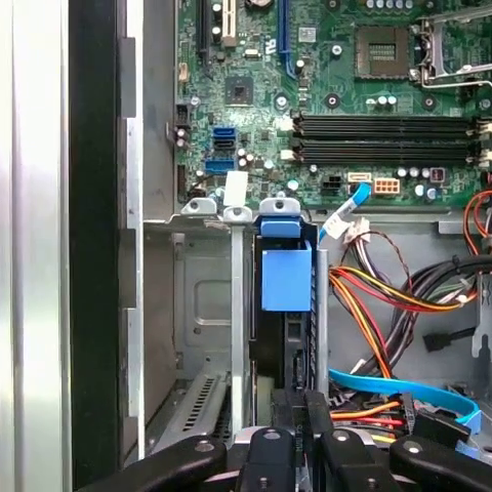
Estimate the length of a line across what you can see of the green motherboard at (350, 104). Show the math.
True size ≈ 24.4 cm
Edge pixels: (177, 104), (491, 104)
Size in the image = 491 − 177 = 314 px
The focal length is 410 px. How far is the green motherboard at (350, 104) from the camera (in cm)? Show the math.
Depth = focal length × true size ÷ size in the image = 410 × 24.4 ÷ 314 = 31.9 cm
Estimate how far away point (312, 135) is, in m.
0.31
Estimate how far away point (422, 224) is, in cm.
32.9
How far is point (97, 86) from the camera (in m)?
0.16
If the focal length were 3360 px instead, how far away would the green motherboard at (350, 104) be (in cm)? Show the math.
Depth = focal length × true size ÷ size in the image = 3360 × 24.4 ÷ 314 = 261.1 cm
